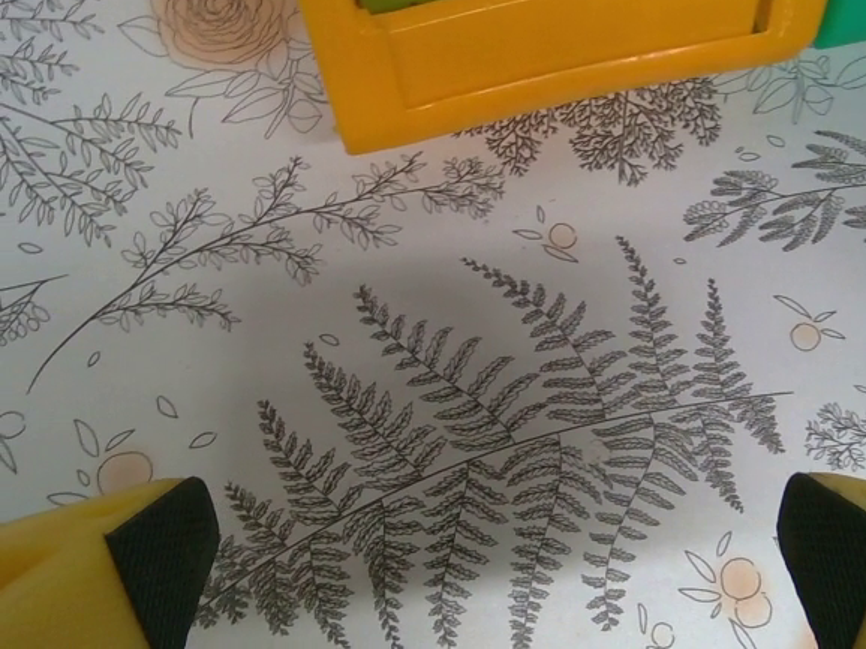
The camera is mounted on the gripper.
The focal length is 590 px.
Robot self-check: advance 200 mm in gripper direction; still short of the orange bin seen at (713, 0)? True or false?
False
what sideways move puts the gripper in line with the orange bin? Measure in mm. Just the number. Use signs: + is left.
-51
Up or down from the gripper's aim in the wrist cam: how far to the orange bin? Measure in mm. Just the number. Use signs: + is down.
-74
